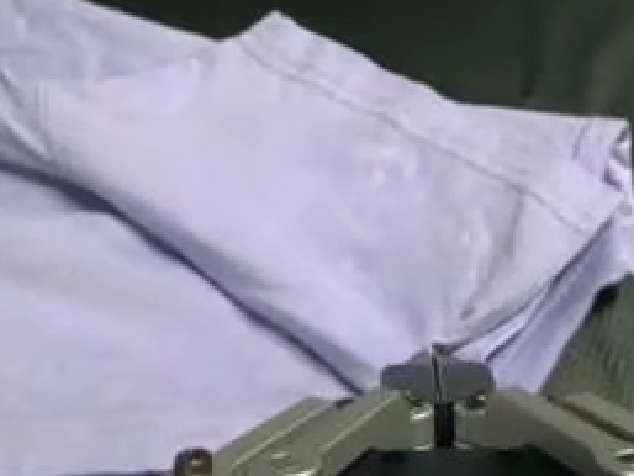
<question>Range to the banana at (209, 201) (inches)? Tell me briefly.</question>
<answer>I don't see the banana anywhere in the frame.</answer>
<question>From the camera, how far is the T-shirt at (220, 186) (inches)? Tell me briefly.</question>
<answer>The camera sees the T-shirt at (220, 186) at a depth of 10.7 inches.</answer>
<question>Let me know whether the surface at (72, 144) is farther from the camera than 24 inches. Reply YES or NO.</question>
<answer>NO</answer>
